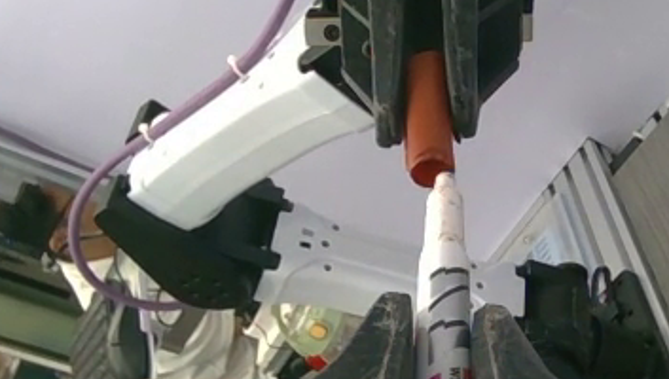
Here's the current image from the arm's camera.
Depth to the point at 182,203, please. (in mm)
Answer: That's 530 mm.
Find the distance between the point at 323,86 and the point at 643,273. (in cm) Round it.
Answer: Straight line: 43 cm.
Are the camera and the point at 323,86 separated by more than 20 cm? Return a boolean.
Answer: True
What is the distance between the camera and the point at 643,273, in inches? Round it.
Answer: About 28 in from the camera.
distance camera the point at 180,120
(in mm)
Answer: I'd say 513 mm.
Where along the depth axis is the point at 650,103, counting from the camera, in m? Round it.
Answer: The camera is 0.87 m from the point at 650,103.
